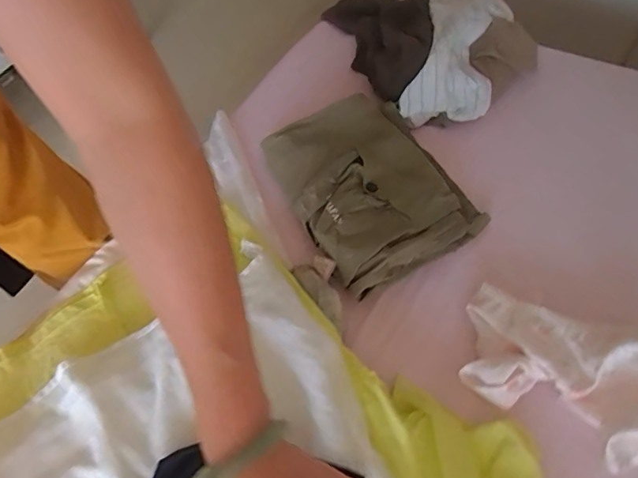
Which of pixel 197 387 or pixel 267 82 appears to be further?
pixel 267 82

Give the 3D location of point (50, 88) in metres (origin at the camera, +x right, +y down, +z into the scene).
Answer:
(-0.152, -0.086, 0.272)

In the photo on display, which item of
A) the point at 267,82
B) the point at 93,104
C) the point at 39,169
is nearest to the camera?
the point at 93,104

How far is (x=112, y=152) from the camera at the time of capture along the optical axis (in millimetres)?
288

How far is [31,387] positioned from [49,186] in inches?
8.71

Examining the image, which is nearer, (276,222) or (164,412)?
(164,412)

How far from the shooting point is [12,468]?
472mm

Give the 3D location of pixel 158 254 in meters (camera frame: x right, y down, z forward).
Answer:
(-0.098, 0.009, 0.295)

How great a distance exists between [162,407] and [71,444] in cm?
9.6

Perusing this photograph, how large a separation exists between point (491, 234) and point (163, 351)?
0.859 m

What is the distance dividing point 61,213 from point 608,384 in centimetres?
63.8

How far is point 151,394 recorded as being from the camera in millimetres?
490

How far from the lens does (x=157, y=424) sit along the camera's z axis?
1.558 ft

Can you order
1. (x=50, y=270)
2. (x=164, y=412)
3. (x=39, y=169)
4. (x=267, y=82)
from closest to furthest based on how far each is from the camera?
(x=164, y=412) < (x=39, y=169) < (x=50, y=270) < (x=267, y=82)

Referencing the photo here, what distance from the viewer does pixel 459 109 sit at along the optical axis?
664 mm

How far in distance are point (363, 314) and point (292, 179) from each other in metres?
0.221

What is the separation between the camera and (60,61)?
10.19 inches

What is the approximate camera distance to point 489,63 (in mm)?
659

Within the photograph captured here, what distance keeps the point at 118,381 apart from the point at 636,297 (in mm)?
942

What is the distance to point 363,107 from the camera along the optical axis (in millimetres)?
676

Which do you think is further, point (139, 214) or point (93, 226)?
point (93, 226)

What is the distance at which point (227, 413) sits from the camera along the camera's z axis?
29.0 centimetres

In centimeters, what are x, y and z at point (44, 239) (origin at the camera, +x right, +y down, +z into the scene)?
(-30.9, 0.0, 55.0)
